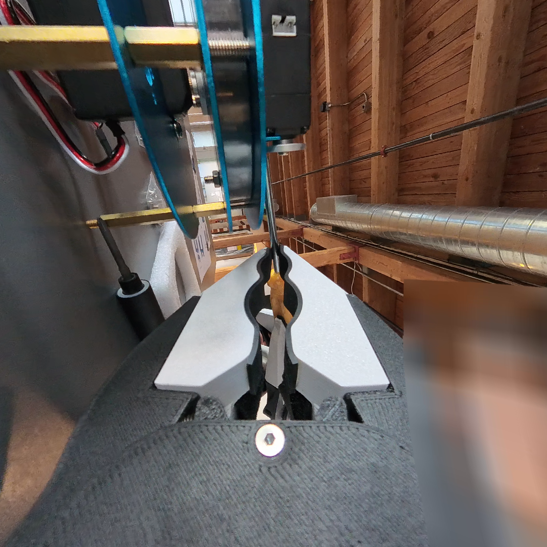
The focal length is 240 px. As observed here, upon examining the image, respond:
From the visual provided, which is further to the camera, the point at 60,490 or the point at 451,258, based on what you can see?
the point at 451,258

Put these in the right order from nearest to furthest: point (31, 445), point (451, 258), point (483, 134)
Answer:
point (31, 445)
point (483, 134)
point (451, 258)

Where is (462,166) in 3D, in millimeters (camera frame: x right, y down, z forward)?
(1521, -858, 1907)

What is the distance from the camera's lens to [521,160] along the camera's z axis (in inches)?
69.14

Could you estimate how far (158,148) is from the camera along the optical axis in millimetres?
66

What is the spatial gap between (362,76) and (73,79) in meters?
4.421

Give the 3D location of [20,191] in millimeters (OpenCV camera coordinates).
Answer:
(-81, -27, 79)

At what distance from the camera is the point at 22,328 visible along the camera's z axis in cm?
7.2

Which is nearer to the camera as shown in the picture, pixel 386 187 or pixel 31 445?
pixel 31 445

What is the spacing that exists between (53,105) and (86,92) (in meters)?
0.036

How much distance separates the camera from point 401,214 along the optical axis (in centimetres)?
215.6

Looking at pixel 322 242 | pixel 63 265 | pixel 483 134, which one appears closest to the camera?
pixel 63 265

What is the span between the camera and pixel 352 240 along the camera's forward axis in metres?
3.489

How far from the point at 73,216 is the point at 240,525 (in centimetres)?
12.2

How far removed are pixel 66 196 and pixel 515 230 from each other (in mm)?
1869

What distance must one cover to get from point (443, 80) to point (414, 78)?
0.414m

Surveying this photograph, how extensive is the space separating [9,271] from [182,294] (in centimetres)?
21.9

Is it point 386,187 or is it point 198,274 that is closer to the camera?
point 198,274

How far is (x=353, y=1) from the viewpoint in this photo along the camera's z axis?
324.7 centimetres

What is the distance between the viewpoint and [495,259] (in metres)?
1.434

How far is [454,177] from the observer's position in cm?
228.2

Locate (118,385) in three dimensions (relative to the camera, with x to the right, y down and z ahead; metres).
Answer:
(-0.041, 0.030, 0.066)

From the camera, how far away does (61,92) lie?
0.105 meters
